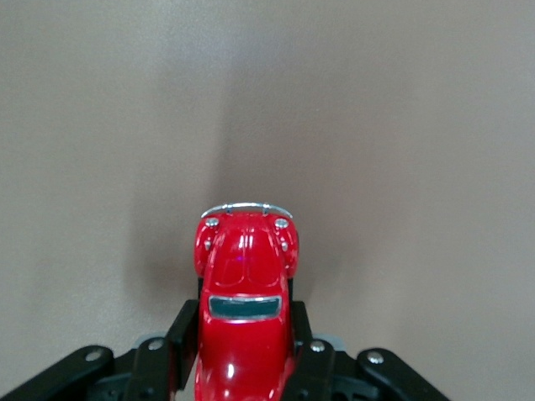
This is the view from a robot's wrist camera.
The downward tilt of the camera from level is 81°.
